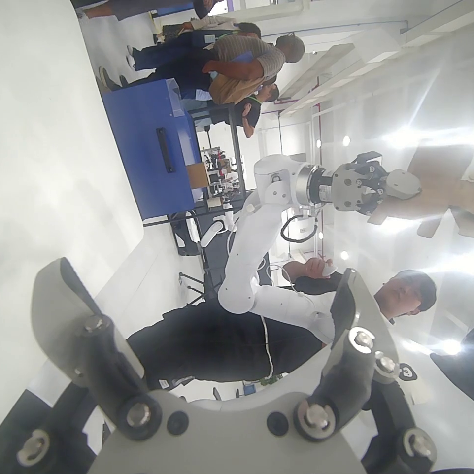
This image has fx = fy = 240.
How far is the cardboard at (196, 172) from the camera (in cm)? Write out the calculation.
True size ≈ 8.7 cm
Opposite edges: (195, 163), (200, 188)
Size in the image = √((200 − 195)² + (188 − 163)²) = 25 px
Distance = focal length × true size ÷ size in the image = 240 × 8.7 ÷ 25 = 83.5 cm
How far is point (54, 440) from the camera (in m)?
0.06
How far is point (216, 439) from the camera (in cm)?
5.4
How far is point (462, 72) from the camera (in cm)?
331.8
